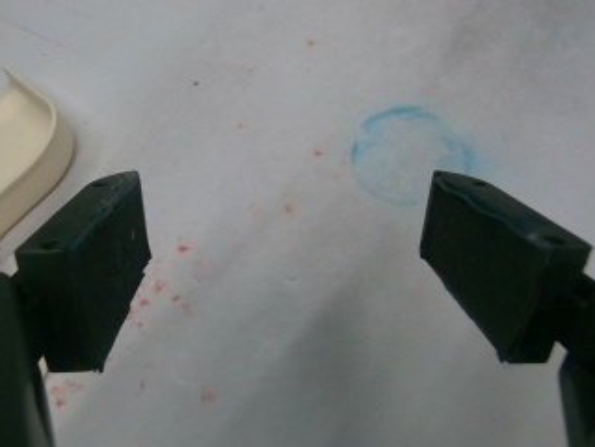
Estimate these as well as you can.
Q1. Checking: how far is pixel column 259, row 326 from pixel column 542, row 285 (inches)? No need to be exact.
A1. 4 inches

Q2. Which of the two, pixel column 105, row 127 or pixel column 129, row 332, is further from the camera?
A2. Pixel column 105, row 127

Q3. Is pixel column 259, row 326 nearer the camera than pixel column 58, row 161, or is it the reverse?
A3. Pixel column 259, row 326

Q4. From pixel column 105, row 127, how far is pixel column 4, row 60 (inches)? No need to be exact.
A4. 5 inches

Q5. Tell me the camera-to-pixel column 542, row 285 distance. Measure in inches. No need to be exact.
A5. 3 inches

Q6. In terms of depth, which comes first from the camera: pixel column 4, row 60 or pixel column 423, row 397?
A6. Pixel column 423, row 397

